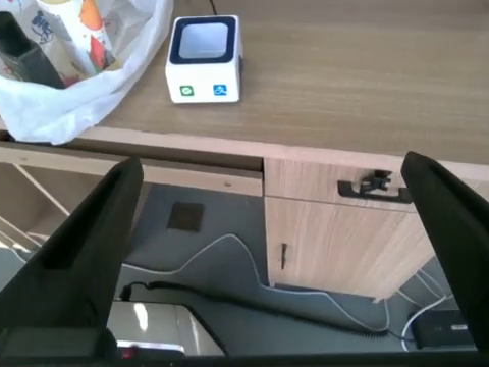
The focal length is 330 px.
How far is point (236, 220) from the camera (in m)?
1.119
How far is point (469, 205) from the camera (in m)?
0.092
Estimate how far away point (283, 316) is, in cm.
94.3
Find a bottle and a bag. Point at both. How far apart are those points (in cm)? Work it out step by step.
Bottle: at (24, 59), depth ≈ 40.1 cm
Bag: at (47, 113), depth ≈ 42.0 cm
Difference across the image ≈ 6.4 cm
Depth difference = 42.0 - 40.1 = 1.9 cm
Straight-line distance = sqrt(difference across the image^2 + depth difference^2) = sqrt(6.4^2 + 1.9^2) = 6.7 cm
